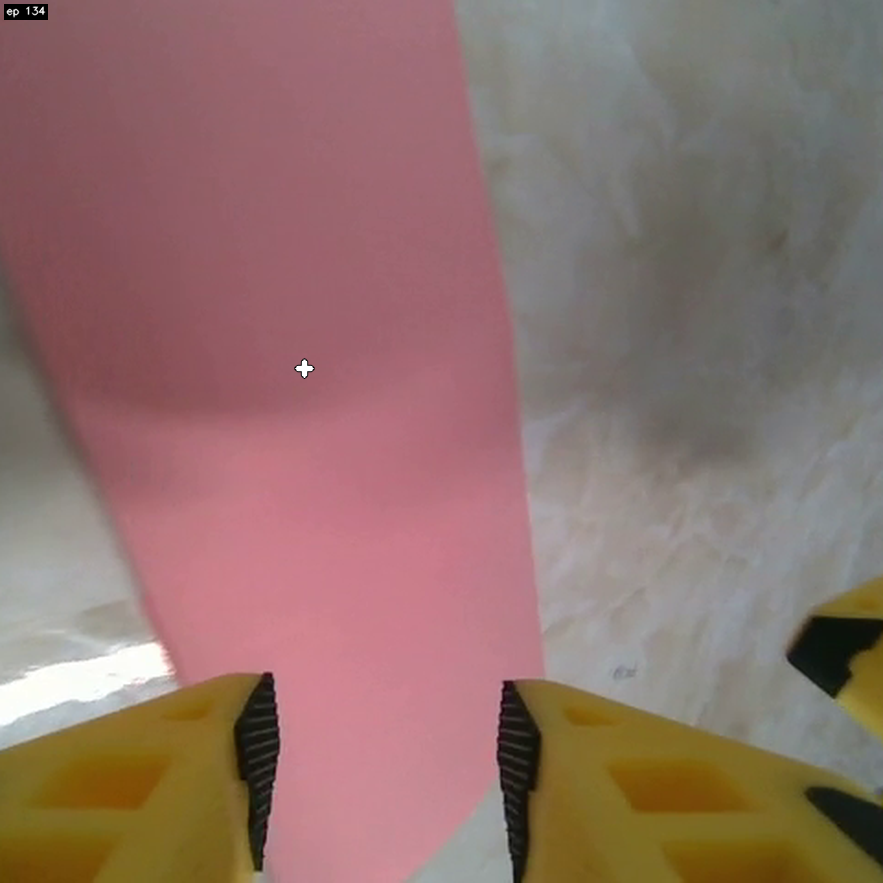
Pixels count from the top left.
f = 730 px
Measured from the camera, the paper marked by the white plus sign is 0.14 m away.
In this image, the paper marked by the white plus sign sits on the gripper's left.
